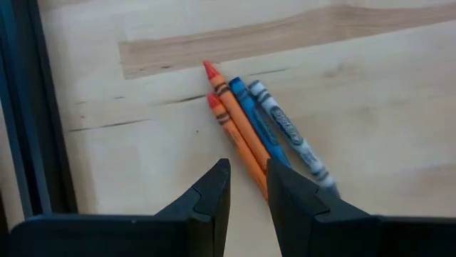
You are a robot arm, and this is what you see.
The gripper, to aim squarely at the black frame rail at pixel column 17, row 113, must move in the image up.
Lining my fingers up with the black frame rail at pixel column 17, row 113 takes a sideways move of 14.0 centimetres to the left.
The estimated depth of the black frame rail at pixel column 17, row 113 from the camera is 14.0 centimetres.
